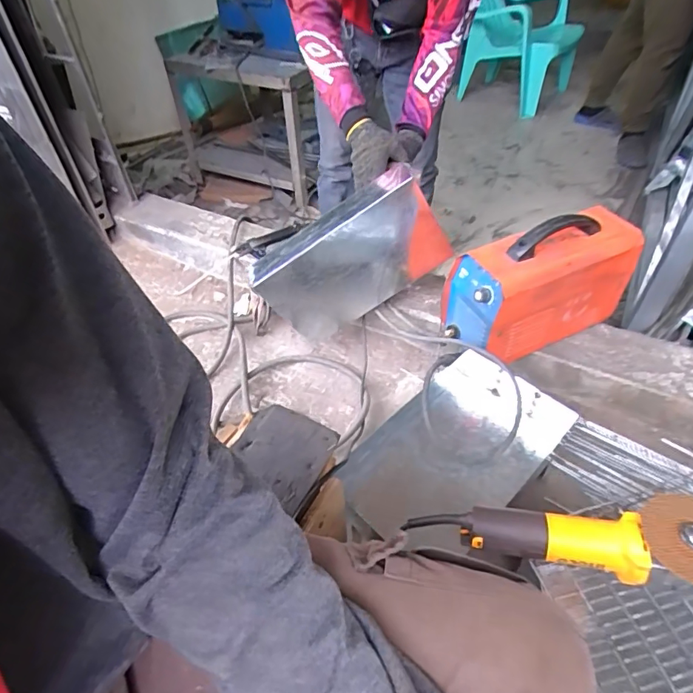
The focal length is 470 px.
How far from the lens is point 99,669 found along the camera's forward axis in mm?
290

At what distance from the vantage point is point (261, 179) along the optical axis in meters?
2.004

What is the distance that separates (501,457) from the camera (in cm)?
78.2

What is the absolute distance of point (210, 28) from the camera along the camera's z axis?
186.9 cm

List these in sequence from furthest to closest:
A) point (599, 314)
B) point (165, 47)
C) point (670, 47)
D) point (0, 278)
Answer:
point (165, 47)
point (670, 47)
point (599, 314)
point (0, 278)

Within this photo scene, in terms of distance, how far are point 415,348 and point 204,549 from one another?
859 mm

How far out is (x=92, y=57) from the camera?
2.046 m

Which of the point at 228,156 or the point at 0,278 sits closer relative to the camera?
the point at 0,278

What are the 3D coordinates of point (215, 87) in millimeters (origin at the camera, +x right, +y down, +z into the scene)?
(-708, -1394, 2517)

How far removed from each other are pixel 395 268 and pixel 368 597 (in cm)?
86.7

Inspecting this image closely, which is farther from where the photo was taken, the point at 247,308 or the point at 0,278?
the point at 247,308

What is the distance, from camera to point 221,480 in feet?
0.930

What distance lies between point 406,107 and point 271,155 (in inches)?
42.37

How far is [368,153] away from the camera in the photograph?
926 mm

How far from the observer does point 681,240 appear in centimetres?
99.6

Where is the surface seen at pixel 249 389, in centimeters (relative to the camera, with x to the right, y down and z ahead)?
(-21.9, 9.6, 104.9)

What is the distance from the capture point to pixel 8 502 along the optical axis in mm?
197

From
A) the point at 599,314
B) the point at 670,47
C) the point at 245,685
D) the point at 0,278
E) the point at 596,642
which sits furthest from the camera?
the point at 670,47

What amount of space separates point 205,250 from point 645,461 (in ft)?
3.611

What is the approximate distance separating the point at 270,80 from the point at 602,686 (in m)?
1.773

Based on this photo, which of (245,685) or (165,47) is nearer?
(245,685)

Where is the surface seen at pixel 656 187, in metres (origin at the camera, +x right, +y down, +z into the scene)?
(1.091, -0.558, 1.642)

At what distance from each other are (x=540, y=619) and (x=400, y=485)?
1.503 feet
